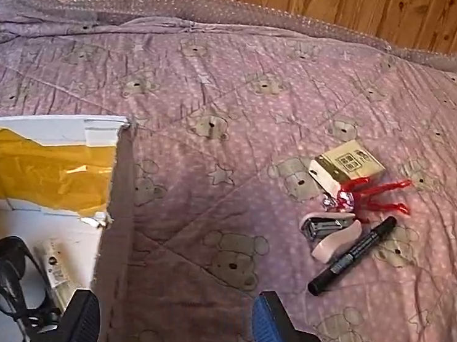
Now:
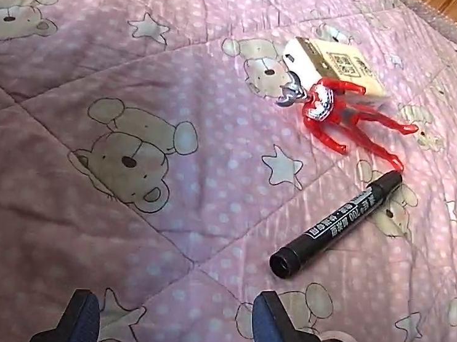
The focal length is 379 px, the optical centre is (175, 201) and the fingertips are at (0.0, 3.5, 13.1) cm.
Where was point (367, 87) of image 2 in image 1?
[368, 174]
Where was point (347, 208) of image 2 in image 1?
[359, 249]
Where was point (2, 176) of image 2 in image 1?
[169, 287]
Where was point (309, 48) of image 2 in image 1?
[323, 162]
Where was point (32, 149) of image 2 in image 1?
[180, 269]
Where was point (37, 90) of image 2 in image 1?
[170, 234]
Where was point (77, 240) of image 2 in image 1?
[218, 312]
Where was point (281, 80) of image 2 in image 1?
[310, 188]
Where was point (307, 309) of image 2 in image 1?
[347, 323]
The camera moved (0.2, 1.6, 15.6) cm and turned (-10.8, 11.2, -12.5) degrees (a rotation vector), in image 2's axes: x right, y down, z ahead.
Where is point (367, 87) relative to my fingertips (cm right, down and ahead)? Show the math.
Same point in image 1: (368, 174)
Lens distortion: significant, but it mostly cancels in the depth
With the camera's turn undone = (368, 174) rotated by (10.8, -11.2, 12.5) degrees = (294, 139)
Parallax in x = 294 − 367 = -73 px
Pixels from centre = 294 − 175 = 119 px
Depth = (focal length × move right − pixels from centre × move ahead) / parallax = (379 × 0.2 − 119 × 15.6) / (-73) = (75.8 − 1856.4) / (-73) = -1780.6 / (-73) = 24.4 cm
Right of the camera ≈ 14.1 cm
Down from the camera ≈ -8.4 cm
From the fingertips = (right, down, depth) − fingertips = (14.1, -8.4, 24.4) − (0.0, 3.5, 13.1) = (14.1, -11.9, 11.3) cm
Would closing now pinch that exact spot? no
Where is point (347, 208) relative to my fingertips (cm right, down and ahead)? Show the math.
Same point in image 1: (359, 249)
Lens distortion: too large to triangulate
Depth ≈ 20.4 cm
Right of the camera ≈ 10.0 cm
Down from the camera ≈ 0.5 cm
From the fingertips = (right, down, depth) − fingertips = (10.0, 0.5, 20.4) − (0.0, 3.5, 13.1) = (10.0, -3.0, 7.3) cm
Would closing now pinch that exact spot? no
